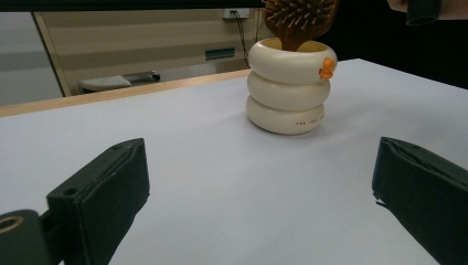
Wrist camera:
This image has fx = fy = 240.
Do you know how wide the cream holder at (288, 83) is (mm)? About 95 mm across.
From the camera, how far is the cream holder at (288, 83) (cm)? 26.0 cm.
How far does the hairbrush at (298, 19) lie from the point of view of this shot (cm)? Maybe 25.8 cm.
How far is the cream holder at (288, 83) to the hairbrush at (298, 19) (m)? About 0.070 m apart.
